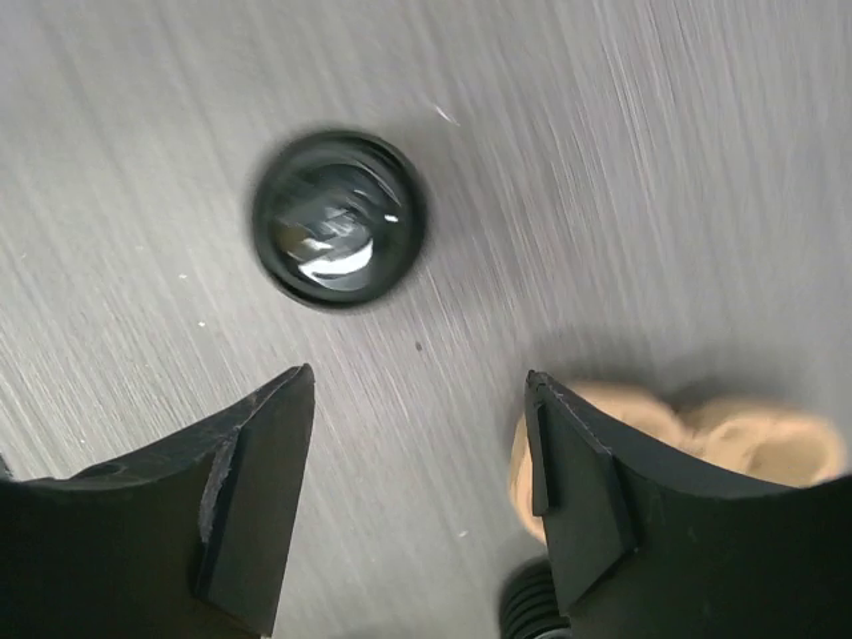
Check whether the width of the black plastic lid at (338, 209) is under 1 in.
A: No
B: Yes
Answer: A: No
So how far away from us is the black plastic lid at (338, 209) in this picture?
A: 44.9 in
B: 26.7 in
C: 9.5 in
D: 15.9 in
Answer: C: 9.5 in
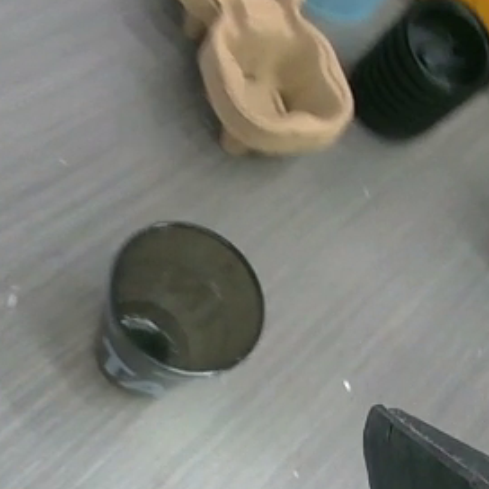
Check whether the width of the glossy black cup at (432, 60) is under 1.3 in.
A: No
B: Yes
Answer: A: No
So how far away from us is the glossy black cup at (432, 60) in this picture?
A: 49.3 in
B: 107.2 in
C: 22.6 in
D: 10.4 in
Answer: C: 22.6 in
